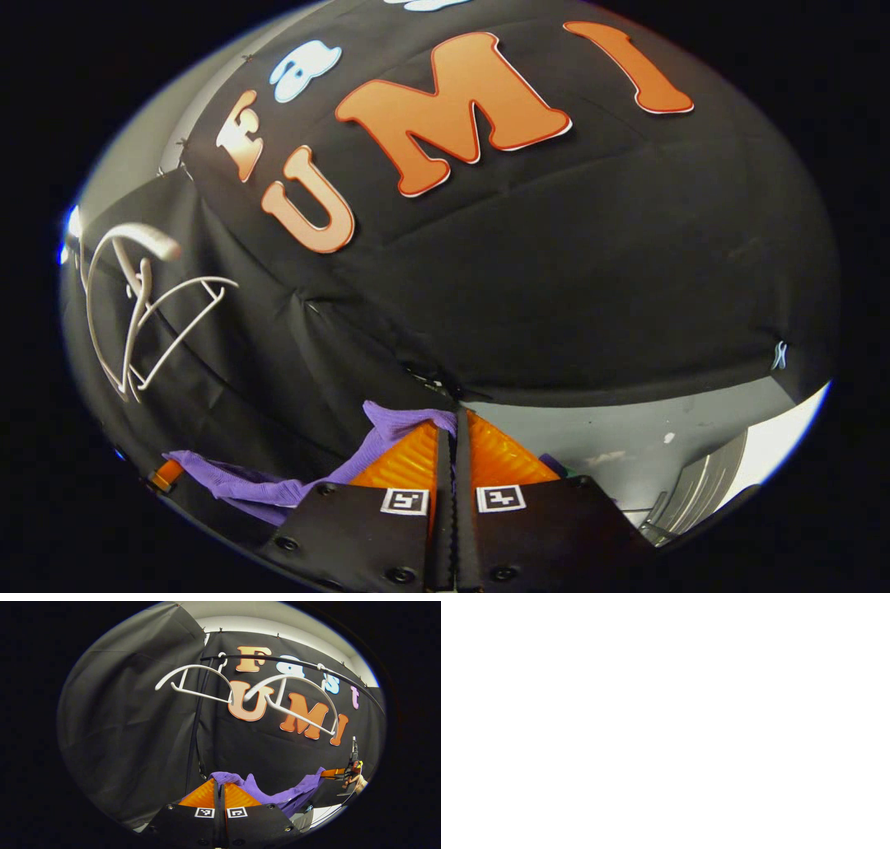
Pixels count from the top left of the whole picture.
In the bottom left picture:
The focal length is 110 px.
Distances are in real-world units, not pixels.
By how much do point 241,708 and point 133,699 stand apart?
0.696m

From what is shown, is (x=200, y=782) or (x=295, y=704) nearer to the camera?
(x=295, y=704)

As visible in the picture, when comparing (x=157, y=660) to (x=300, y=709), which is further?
(x=300, y=709)

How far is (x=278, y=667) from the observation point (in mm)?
589

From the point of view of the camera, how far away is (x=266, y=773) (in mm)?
816

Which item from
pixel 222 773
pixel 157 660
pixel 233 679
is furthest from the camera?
pixel 233 679

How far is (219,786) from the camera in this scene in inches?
4.45

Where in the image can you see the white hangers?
(289, 701)

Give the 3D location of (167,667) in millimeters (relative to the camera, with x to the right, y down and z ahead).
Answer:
(-289, -375, 475)

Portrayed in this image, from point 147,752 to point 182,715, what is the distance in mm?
377

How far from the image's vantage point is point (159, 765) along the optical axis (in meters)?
0.631

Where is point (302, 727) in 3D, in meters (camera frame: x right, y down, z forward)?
(0.588, 0.002, 0.637)

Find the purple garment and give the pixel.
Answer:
(286,796)

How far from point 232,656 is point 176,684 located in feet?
1.456

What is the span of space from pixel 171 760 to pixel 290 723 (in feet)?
3.049

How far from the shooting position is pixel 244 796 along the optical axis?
0.288ft

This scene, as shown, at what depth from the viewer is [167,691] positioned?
54.1cm

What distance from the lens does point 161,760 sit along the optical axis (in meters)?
0.638

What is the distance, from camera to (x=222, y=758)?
96.6 centimetres
